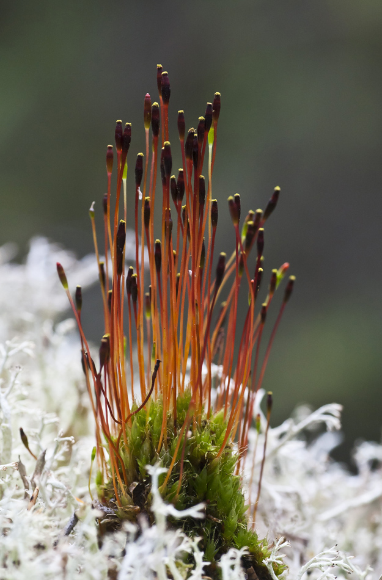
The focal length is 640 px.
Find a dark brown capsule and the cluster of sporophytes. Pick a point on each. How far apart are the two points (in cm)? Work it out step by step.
Dark brown capsule: pixel (155, 119), depth ≈ 4.4 cm
Cluster of sporophytes: pixel (178, 336), depth ≈ 4.7 cm
Difference across the image ≈ 1.5 cm
Depth difference = 4.7 − 4.4 = 0.3 cm
Distance = √(difference across the image² + depth difference²) = √(1.5² + 0.3²) = 1.5 cm
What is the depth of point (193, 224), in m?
0.044
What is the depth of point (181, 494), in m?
0.042
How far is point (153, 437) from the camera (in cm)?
4.3
